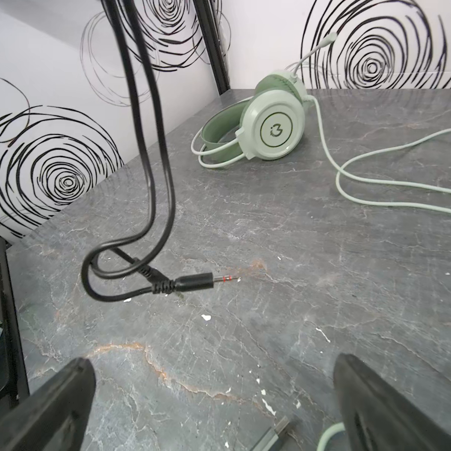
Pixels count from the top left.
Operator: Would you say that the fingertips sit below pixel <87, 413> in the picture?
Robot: no
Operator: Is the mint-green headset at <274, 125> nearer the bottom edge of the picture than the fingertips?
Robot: no
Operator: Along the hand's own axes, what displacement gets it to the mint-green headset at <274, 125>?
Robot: 101 mm right, 39 mm up, 353 mm forward
